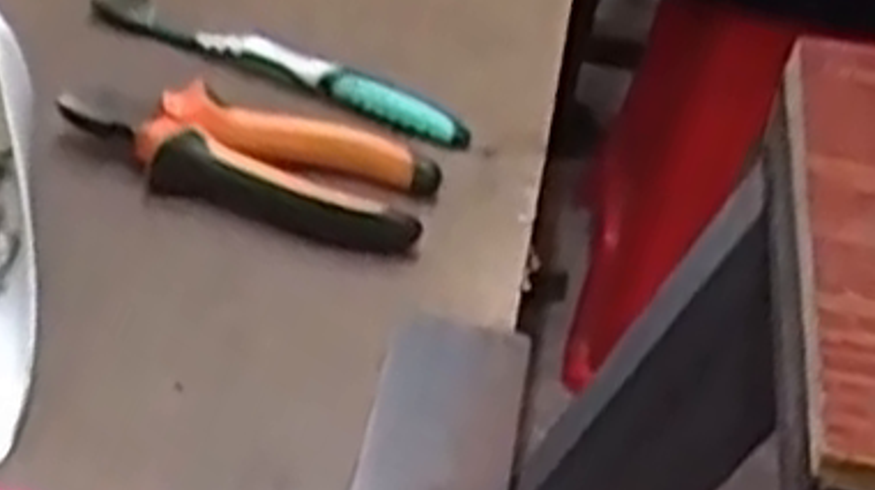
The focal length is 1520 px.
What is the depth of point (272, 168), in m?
0.592
